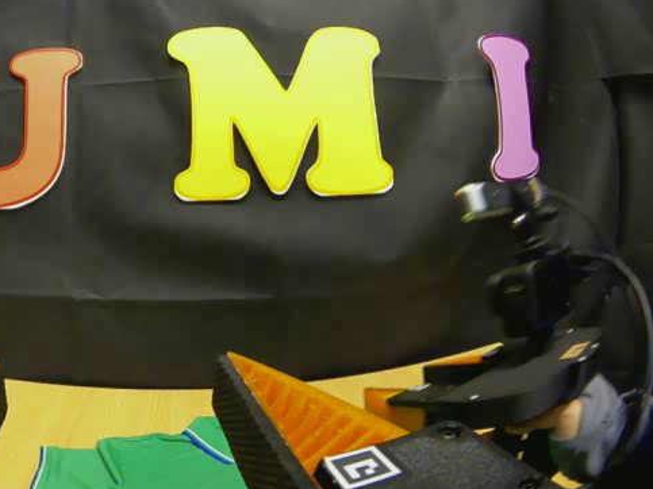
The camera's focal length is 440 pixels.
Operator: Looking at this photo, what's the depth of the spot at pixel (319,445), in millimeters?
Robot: Approximately 104 millimeters.
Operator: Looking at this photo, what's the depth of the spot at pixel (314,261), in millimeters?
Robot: Approximately 646 millimeters.
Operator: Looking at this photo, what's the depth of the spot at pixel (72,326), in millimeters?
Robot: Approximately 561 millimeters.
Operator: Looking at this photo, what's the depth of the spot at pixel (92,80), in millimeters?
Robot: Approximately 542 millimeters.
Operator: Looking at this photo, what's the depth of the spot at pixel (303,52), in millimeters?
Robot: Approximately 635 millimeters.
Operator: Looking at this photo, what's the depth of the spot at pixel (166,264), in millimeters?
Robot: Approximately 587 millimeters.
